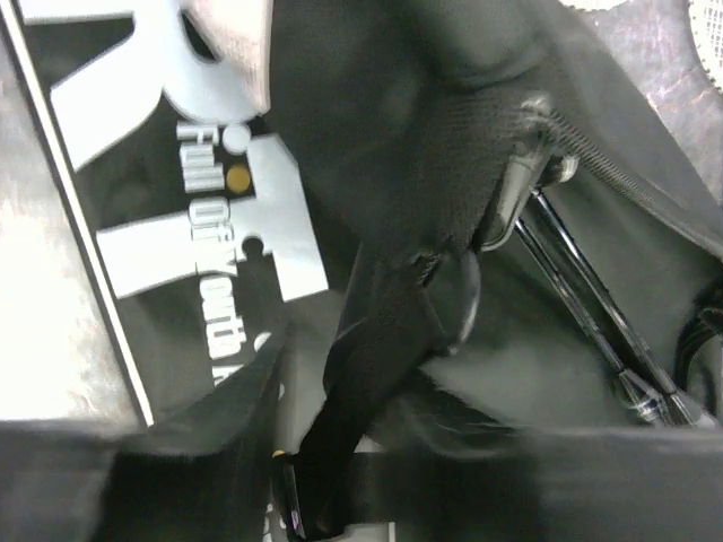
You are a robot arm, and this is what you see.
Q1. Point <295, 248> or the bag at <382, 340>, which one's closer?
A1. Should be the bag at <382, 340>.

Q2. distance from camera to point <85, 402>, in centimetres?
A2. It's roughly 22.7cm from the lens.

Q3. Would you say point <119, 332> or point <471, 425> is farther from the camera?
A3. It's point <119, 332>.

